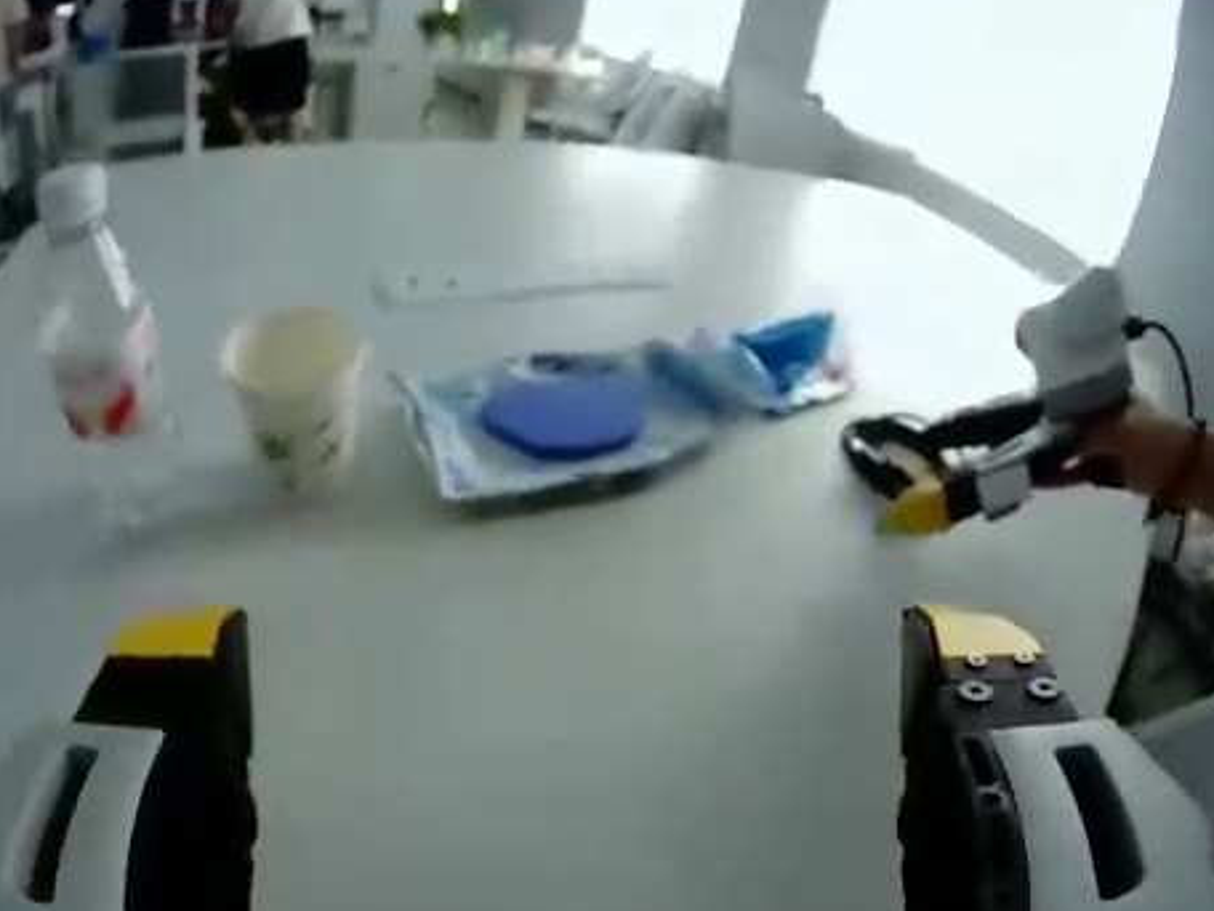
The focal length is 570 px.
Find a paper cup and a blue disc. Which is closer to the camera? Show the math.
Paper cup: at (288, 363), depth: about 26.2 cm
Blue disc: at (560, 419), depth: about 34.0 cm
Compare the depths: 26.2 < 34.0
Closer: paper cup
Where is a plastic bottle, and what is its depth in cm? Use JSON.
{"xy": [99, 339], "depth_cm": 16.8}
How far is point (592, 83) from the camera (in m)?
3.027
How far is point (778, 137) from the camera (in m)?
1.425
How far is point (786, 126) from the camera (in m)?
1.439
